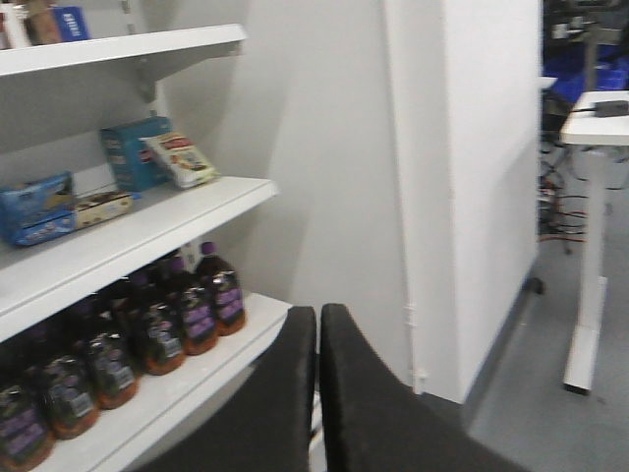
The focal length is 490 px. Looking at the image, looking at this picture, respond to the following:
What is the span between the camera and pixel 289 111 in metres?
1.08

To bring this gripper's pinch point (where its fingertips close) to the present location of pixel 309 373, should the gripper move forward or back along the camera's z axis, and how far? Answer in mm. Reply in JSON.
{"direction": "back", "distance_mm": 32}

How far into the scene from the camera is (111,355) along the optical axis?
0.90 metres

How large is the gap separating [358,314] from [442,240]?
0.50 m

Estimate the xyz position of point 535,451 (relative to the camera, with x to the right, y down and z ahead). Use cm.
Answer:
(51.6, 53.7, 113.4)

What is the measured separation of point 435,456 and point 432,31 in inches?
42.26

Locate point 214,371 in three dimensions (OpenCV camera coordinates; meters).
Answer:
(-0.206, 0.317, 1.025)

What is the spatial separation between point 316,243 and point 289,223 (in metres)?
0.11

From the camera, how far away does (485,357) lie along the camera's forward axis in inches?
49.56

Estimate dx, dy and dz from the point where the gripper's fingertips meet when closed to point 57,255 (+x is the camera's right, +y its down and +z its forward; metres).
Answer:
(-0.436, 0.029, 0.715)

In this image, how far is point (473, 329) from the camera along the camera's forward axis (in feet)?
3.75

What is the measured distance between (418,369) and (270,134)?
691 millimetres

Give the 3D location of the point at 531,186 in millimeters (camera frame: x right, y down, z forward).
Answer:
(812, -128, 1814)

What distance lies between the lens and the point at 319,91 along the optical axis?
1022 mm

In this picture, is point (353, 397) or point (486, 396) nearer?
point (353, 397)

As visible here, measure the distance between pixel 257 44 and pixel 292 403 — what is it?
1.09 metres

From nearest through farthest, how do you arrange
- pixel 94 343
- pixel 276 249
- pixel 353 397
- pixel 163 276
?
pixel 353 397 → pixel 94 343 → pixel 163 276 → pixel 276 249

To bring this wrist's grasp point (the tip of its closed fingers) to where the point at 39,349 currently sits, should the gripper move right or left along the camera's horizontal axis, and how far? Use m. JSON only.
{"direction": "left", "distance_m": 0.455}

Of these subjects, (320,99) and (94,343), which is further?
(320,99)

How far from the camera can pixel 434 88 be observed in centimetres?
106.6

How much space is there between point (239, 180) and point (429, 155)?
0.46 meters

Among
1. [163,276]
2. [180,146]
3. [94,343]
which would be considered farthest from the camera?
[180,146]

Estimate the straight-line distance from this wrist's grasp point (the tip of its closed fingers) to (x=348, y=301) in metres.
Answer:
1.32

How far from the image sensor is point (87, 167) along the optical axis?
116.4 cm

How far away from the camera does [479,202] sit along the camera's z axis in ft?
3.71

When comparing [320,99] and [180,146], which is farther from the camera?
[180,146]

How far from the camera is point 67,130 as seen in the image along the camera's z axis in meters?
1.11
